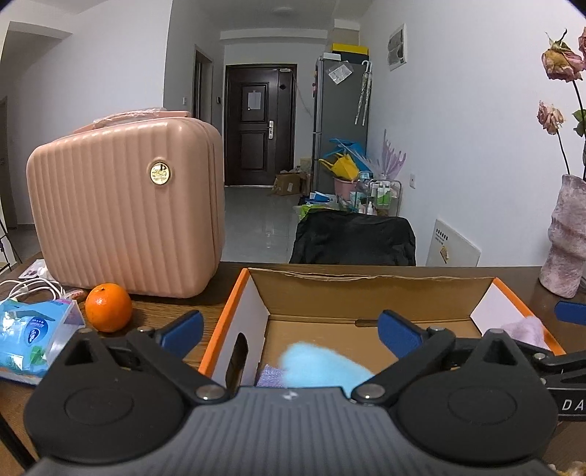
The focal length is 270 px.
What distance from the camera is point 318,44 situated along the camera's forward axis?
11.640ft

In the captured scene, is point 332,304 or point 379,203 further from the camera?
point 379,203

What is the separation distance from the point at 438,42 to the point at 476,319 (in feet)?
5.036

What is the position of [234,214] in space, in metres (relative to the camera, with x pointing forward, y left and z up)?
(3.269, 0.690, 0.370)

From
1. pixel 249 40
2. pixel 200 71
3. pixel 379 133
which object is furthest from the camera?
pixel 249 40

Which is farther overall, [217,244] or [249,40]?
[249,40]

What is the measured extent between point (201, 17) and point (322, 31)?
186.8 cm

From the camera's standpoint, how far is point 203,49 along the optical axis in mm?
2755

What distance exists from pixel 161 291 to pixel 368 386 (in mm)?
327

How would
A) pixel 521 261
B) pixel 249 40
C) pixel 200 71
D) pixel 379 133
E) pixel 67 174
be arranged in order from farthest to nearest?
pixel 249 40 > pixel 200 71 > pixel 379 133 > pixel 521 261 > pixel 67 174

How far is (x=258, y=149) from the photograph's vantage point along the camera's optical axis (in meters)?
4.364

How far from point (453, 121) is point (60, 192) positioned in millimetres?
1492

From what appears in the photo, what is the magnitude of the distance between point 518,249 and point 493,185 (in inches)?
11.31

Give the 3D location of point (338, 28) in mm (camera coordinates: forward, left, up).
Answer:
(2640, -593, 2750)

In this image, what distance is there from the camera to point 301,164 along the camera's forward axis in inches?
173.90

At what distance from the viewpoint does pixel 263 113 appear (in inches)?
162.29

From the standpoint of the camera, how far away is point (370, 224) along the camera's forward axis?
1.080 m

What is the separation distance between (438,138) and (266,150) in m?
3.489

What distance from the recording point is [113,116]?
12.23 inches

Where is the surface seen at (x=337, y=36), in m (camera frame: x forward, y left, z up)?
(2.716, -0.577, 2.650)

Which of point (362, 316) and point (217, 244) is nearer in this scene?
point (362, 316)

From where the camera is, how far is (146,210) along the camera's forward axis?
282mm

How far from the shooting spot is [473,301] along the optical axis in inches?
11.99
